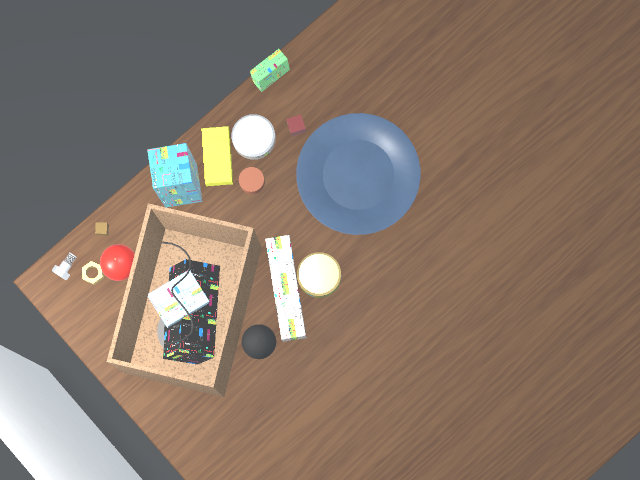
From this vantage point, how far off is the spot at pixel (164, 187)? Reply in plain English.
Answer:
Around 332 centimetres.
Based on this photo, what's the distance between the spot at pixel (299, 421) and the box at pixel (285, 288)? Reply in plain English.
Answer:
The distance is about 26 centimetres.
Can you measure the plate at pixel (358, 174) to the spot at pixel (41, 120)? Reply in plain English.
Answer:
My estimate is 130 centimetres.
What depth does the camera see the plate at pixel (358, 174) at? Reply in plain English.
Answer:
The camera is 349 centimetres from the plate at pixel (358, 174).
How far apart are the spot at pixel (350, 160) and the can at pixel (253, 136) in real space, point to point? Reply in plain English.
Answer:
~20 centimetres
